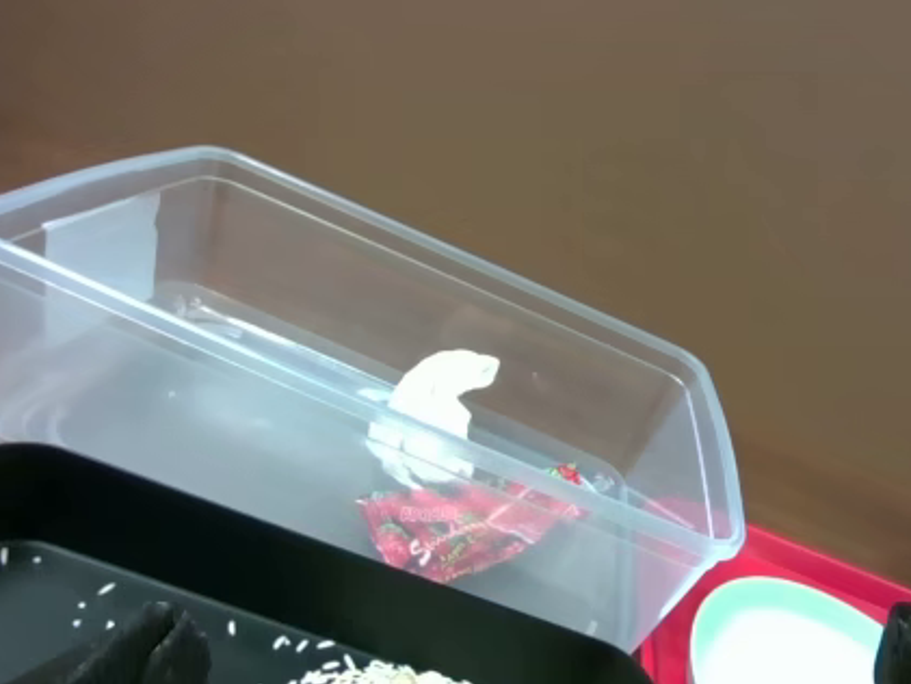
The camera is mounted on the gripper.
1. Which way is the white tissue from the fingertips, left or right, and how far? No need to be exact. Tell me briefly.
Looks like 5 centimetres left.
